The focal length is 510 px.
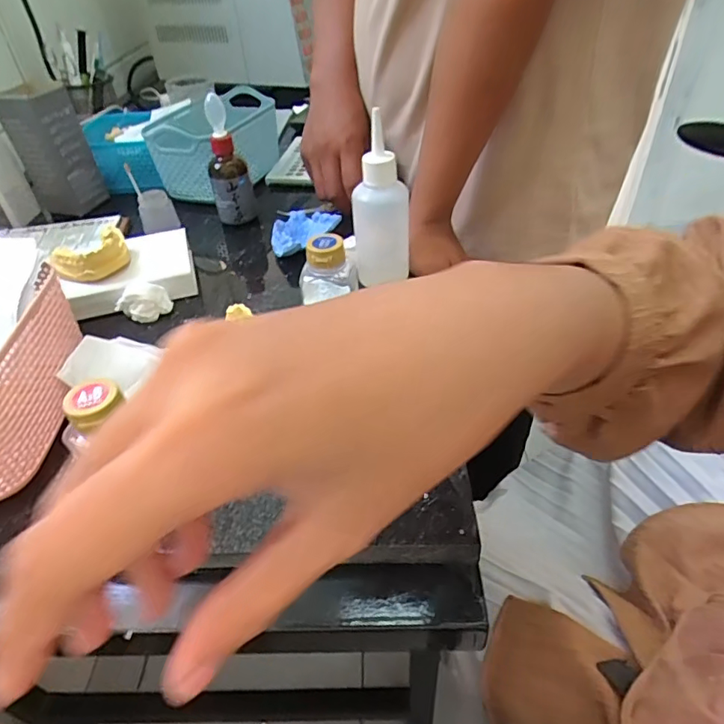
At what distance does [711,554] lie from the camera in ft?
1.538

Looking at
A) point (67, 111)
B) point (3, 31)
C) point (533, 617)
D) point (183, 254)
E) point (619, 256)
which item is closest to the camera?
point (619, 256)

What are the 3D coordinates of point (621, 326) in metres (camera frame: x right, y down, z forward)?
(0.096, -0.013, 0.188)

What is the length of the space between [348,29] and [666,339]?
624 mm

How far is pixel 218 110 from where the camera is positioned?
1.802 feet

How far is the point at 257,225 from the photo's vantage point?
61.7cm

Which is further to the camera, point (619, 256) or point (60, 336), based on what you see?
point (60, 336)

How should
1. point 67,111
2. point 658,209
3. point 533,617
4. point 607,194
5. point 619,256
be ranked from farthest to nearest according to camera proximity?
point 658,209 → point 67,111 → point 607,194 → point 533,617 → point 619,256

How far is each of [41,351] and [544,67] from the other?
0.399m

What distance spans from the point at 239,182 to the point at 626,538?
1.882 ft

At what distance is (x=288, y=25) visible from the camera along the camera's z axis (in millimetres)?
1248

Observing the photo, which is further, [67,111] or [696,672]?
[67,111]

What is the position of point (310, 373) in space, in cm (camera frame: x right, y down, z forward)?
(-1.1, 0.3, 11.0)

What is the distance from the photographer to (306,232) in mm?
551

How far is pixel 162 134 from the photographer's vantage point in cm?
60.0

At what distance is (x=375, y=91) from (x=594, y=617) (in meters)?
0.687

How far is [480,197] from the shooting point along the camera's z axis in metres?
0.488

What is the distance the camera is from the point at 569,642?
42.3 cm

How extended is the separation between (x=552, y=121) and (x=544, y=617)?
431mm

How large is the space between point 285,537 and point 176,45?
1.505 meters

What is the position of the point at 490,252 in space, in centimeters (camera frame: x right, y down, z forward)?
(14.4, -12.3, 56.8)

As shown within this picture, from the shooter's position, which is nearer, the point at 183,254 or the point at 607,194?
the point at 183,254

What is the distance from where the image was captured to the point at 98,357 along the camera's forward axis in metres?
0.364
